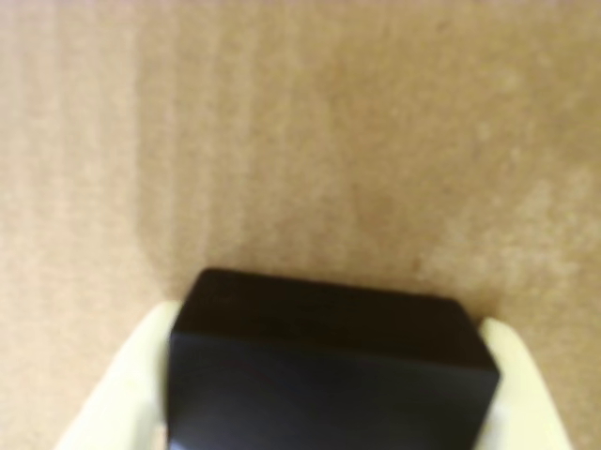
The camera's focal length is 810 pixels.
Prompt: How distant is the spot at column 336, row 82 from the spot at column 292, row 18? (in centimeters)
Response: ~0.9 centimetres

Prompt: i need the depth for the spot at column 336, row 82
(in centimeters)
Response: ~9.2 centimetres

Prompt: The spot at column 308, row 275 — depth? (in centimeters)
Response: ~10.6 centimetres

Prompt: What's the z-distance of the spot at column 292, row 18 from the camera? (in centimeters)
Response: ~8.8 centimetres

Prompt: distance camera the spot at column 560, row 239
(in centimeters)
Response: ~10.3 centimetres

